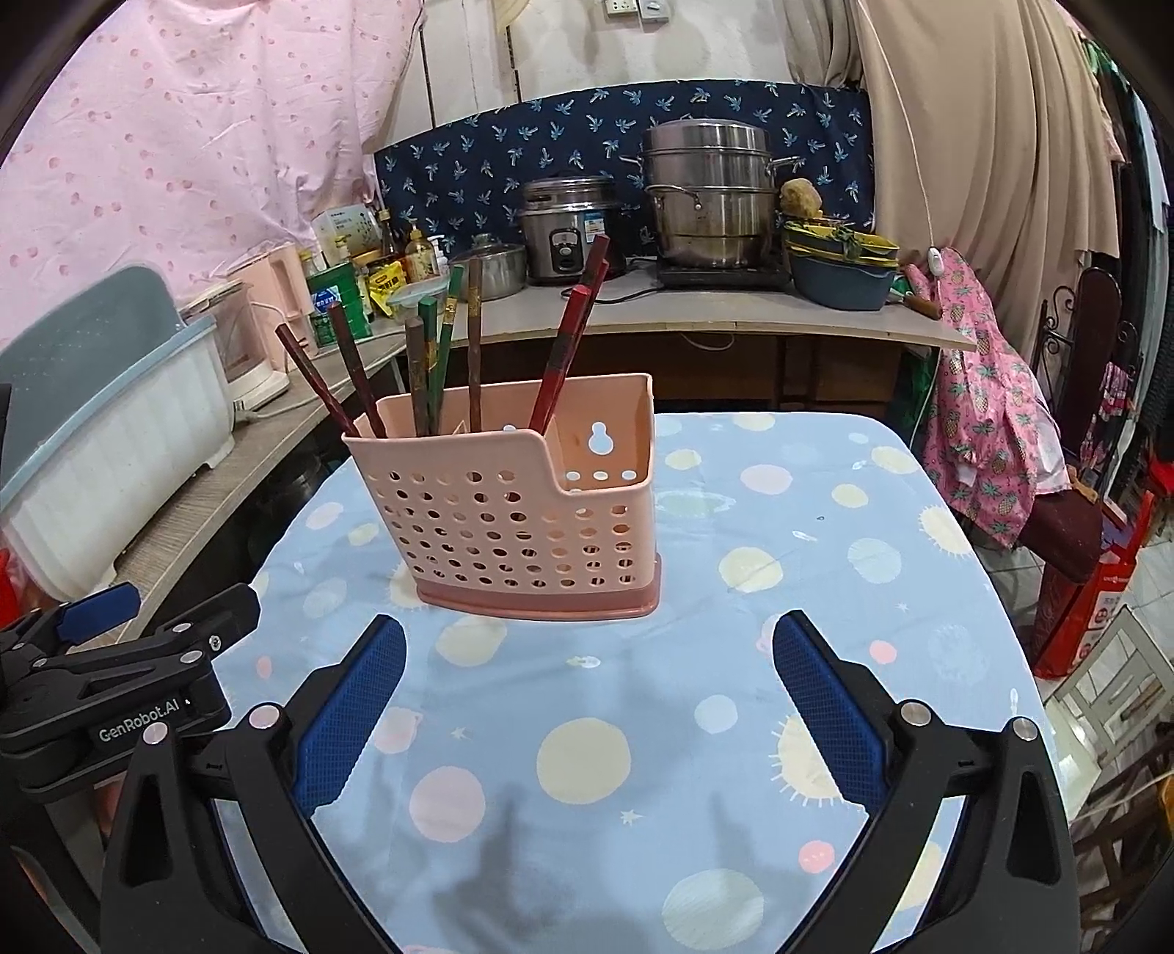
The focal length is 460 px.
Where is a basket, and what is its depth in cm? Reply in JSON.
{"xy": [507, 521], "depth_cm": 25.8}
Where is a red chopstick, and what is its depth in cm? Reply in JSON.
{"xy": [585, 293], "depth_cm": 16.6}
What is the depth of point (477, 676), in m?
0.271
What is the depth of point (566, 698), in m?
0.253
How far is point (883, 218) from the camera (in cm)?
81.2
